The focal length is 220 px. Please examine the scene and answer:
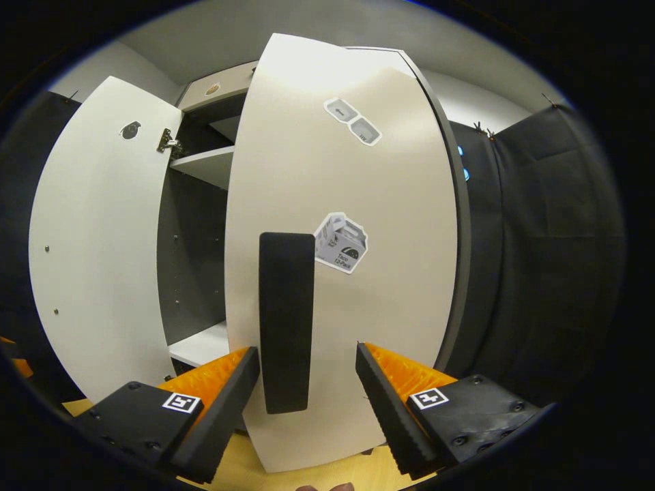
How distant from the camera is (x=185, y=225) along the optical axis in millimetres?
412

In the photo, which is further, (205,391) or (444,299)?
(444,299)

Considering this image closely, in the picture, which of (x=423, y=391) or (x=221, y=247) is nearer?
(x=423, y=391)

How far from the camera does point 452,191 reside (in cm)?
23.7

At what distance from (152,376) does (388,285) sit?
46.8cm

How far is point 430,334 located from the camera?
23.2cm

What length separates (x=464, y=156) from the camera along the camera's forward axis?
826mm

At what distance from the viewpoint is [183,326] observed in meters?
0.390

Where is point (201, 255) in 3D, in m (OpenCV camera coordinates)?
(-0.310, 0.027, 0.478)

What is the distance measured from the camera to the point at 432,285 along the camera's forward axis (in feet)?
0.761

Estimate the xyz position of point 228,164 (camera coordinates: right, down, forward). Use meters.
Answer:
(-0.194, -0.189, 0.383)

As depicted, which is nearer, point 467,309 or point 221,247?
point 221,247

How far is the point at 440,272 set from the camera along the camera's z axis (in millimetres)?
234

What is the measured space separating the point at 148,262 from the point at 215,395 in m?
0.354

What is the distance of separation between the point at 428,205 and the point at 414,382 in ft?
0.688

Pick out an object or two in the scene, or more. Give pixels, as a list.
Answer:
- black bar handle [285,320]

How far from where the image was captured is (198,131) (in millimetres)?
398

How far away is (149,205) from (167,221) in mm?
65
